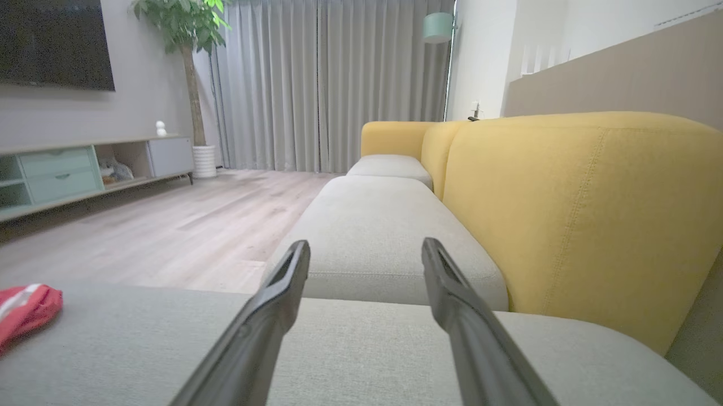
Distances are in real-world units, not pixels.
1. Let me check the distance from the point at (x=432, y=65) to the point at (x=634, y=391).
The point at (x=432, y=65) and the point at (x=634, y=391) are 369.1 centimeters apart.
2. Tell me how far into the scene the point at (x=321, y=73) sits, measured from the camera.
Looking through the camera, the point at (x=321, y=73) is about 340.8 centimeters away.
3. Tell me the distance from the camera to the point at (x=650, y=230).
In this image, the depth of the point at (x=650, y=230) is roughly 44.6 centimeters.
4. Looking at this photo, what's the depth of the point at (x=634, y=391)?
The point at (x=634, y=391) appears at a camera distance of 28.7 centimeters.
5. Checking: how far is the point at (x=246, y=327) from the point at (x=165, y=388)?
The distance of the point at (x=246, y=327) from the point at (x=165, y=388) is about 29.4 centimeters.
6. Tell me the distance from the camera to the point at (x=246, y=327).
The z-distance from the camera to the point at (x=246, y=327) is 7.0 centimeters.
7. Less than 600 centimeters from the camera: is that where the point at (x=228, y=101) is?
yes
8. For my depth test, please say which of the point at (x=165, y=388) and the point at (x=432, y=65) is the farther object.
Looking at the point at (x=165, y=388) and the point at (x=432, y=65), the one further back is the point at (x=432, y=65).
